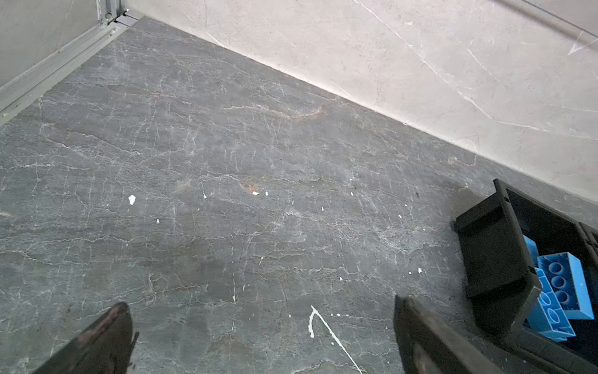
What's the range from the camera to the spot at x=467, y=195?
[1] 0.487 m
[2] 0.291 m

1

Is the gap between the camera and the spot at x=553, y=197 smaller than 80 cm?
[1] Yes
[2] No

1

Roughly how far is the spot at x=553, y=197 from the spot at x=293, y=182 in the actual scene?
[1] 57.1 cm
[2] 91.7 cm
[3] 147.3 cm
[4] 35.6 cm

1

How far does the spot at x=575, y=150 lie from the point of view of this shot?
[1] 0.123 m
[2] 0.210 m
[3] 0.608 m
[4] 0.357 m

3

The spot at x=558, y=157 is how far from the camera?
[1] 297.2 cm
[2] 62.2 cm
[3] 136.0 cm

2

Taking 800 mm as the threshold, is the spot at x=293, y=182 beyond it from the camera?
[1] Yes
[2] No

2

